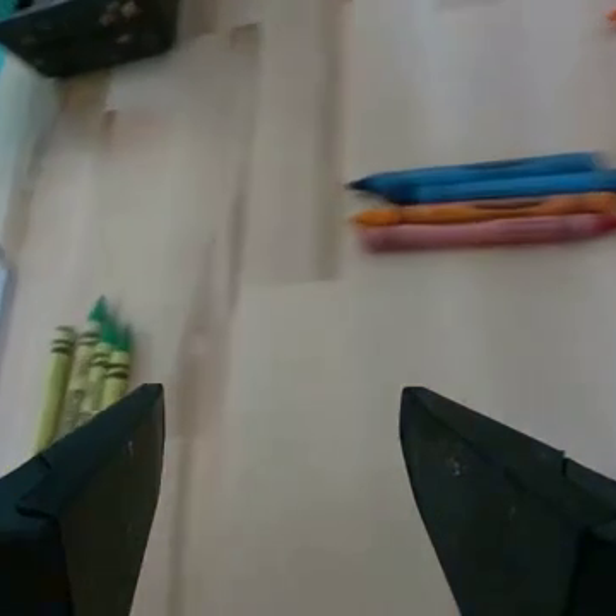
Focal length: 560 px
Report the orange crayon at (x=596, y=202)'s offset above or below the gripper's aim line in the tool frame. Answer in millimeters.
26 millimeters up.
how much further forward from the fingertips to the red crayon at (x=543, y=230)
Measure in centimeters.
~10.0 centimeters.
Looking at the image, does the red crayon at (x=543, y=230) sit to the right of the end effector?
Yes.
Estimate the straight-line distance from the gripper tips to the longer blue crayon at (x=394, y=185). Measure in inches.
~5.7 inches.
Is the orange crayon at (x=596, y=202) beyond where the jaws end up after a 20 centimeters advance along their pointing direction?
No.
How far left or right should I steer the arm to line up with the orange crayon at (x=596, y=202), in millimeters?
117 millimeters to the right.
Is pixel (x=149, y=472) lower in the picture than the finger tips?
Yes.
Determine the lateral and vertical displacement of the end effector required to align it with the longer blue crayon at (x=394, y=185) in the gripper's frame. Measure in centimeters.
5.4 centimeters to the right, 2.7 centimeters up.
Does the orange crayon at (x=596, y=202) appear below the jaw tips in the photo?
No.
